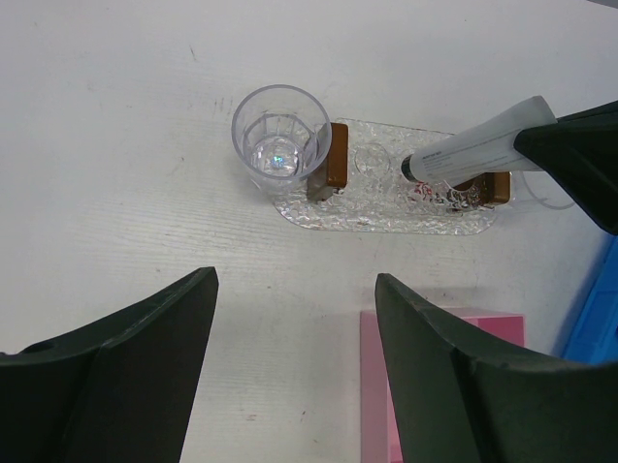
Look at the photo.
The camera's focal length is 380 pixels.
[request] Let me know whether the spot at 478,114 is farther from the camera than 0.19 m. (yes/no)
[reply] Yes.
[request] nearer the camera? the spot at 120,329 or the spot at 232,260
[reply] The spot at 120,329.
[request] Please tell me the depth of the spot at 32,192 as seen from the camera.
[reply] 0.355 m.
